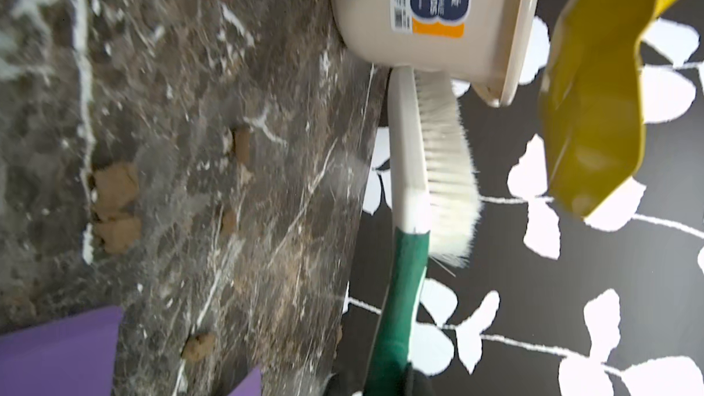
the green-handled brush forward distance from tips along the tool axis	3.5 cm
the purple trowel at pixel (40, 373) forward distance from tips along the tool axis	4.0 cm
L/R of the purple trowel at pixel (40, 373) w.r.t. gripper	Left
in-plane offset from the tool axis to the green-handled brush	Right: 1.6 cm, up: 1.5 cm
